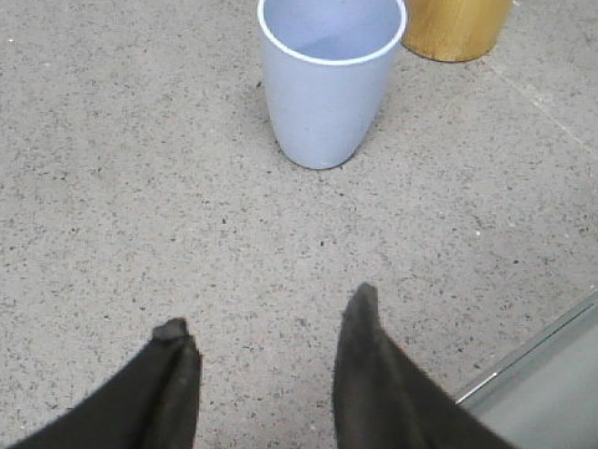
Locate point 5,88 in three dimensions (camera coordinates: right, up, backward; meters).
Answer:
(-0.206, 0.095, -0.425)

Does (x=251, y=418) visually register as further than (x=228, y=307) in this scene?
No

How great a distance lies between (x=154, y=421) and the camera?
0.085 meters

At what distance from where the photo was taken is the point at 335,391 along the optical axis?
0.126 m

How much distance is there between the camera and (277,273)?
0.357 m

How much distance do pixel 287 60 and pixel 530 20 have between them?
0.874 ft

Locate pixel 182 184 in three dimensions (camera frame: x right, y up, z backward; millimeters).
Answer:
(-75, 26, -388)

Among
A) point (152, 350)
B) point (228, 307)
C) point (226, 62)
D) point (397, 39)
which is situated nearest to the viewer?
point (152, 350)

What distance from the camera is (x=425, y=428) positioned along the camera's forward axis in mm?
81

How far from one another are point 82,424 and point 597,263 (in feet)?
1.175

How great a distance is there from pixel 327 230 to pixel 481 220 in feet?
0.316

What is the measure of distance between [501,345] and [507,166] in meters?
0.127

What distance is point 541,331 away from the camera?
1.140 feet

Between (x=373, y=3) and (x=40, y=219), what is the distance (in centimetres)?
23.5

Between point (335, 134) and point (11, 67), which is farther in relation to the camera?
point (11, 67)

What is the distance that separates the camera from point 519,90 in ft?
1.458

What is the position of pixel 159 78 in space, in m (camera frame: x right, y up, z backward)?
(-0.100, 0.105, -0.437)

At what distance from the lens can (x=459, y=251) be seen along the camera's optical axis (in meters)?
0.371

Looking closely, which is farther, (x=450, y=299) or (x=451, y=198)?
(x=451, y=198)

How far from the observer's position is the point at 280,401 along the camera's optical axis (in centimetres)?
31.8

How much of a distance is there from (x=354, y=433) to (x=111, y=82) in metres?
0.382

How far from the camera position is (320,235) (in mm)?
373

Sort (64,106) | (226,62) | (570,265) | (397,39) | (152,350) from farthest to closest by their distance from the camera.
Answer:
(226,62) → (64,106) → (570,265) → (397,39) → (152,350)
